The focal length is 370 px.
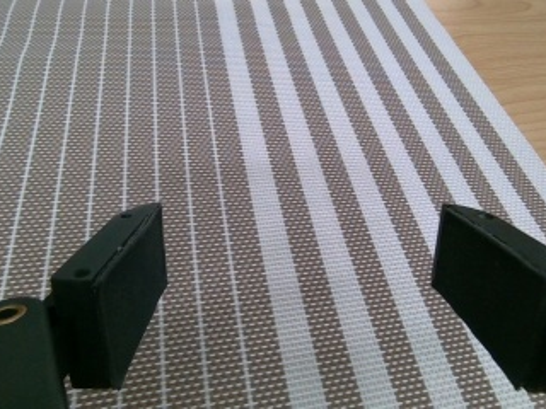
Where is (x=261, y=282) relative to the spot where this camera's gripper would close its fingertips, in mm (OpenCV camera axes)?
(-12, 21, 20)

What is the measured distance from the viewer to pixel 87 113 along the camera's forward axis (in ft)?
0.549

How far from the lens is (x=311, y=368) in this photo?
0.120 metres

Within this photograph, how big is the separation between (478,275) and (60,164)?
0.153m

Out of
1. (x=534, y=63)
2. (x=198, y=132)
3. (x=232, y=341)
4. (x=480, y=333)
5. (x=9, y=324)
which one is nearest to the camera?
(x=9, y=324)

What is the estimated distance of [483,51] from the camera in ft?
0.782

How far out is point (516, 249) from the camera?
7.2 cm

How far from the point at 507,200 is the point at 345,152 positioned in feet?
0.254

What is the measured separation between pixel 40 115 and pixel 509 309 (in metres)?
0.186

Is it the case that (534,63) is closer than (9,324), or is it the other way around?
(9,324)

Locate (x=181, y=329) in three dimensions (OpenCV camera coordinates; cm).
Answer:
(-3.0, 4.1, 12.1)

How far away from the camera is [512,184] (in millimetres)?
176

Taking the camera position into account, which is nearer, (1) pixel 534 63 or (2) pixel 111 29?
(2) pixel 111 29

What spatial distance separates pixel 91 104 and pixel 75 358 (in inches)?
5.43

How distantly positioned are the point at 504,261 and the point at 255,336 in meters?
0.079

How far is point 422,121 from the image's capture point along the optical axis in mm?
193

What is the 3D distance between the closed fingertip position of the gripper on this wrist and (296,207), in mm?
41

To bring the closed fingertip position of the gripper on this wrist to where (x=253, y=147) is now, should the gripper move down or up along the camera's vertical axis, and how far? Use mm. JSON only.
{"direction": "up", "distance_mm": 34}

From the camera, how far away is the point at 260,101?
0.609 ft

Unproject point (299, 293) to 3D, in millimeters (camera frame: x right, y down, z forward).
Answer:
(10, 32, 133)

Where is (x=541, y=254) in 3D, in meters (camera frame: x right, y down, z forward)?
(0.051, 0.010, 0.070)

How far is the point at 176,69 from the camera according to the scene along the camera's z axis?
0.629 feet

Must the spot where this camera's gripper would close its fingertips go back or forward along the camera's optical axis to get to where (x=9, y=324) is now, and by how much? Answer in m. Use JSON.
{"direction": "back", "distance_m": 0.056}

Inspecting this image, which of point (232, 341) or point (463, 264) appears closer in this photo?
point (463, 264)

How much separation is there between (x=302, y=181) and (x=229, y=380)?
8.4 centimetres

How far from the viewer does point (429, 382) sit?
0.122m

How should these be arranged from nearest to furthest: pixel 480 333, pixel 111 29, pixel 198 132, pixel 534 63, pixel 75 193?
pixel 480 333 → pixel 75 193 → pixel 198 132 → pixel 111 29 → pixel 534 63
